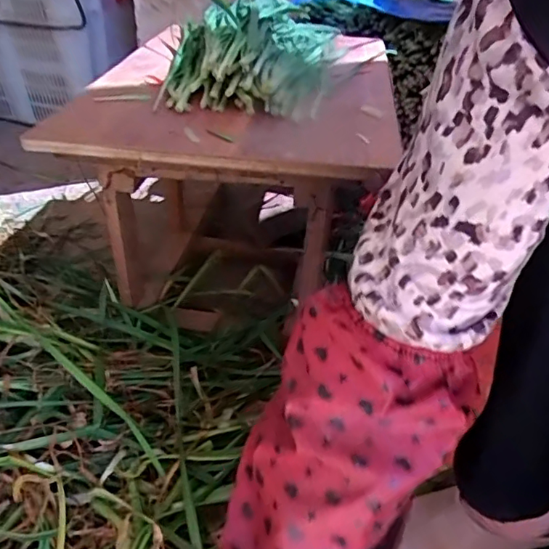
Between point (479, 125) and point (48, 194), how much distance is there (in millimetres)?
948

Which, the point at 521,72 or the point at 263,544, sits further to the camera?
the point at 263,544

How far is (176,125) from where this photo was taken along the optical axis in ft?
1.865

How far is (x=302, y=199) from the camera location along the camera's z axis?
580 millimetres

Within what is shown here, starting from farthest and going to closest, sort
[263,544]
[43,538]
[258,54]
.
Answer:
[258,54]
[43,538]
[263,544]

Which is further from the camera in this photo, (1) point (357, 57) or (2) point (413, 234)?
(1) point (357, 57)

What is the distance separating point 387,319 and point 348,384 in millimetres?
43

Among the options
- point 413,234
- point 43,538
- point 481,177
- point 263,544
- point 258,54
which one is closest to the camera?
point 481,177

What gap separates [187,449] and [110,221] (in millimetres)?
278

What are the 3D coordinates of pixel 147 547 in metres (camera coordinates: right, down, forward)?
(-0.109, 0.234, 0.460)

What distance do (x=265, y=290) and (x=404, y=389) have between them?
485 mm

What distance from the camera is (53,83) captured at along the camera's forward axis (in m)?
1.169

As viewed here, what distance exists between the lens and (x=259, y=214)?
918mm

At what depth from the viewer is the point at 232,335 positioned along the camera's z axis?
0.687m

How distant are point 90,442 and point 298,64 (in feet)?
1.688

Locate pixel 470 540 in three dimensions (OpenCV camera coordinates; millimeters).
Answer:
(163, 222, 448)

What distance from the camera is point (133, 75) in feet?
2.288

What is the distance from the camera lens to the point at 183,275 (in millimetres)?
759

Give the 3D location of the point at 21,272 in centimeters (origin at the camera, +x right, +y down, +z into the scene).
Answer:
(-38.0, -0.3, 80.6)

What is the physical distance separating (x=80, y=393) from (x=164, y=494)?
0.445 feet

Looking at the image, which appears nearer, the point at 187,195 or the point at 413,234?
the point at 413,234

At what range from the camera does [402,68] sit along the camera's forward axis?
94.7cm

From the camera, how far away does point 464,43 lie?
236 mm
